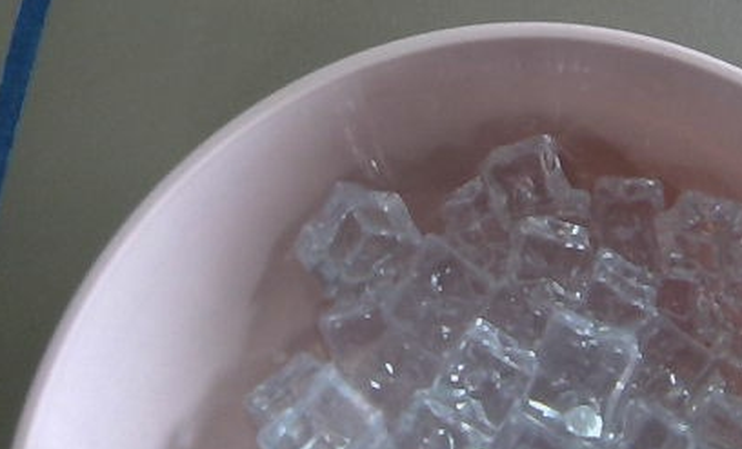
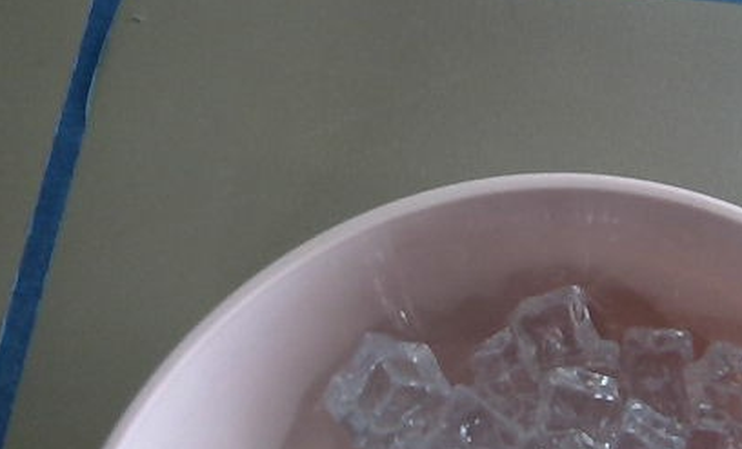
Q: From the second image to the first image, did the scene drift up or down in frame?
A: up
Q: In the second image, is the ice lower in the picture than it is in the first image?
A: yes
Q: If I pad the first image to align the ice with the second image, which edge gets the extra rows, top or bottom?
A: top
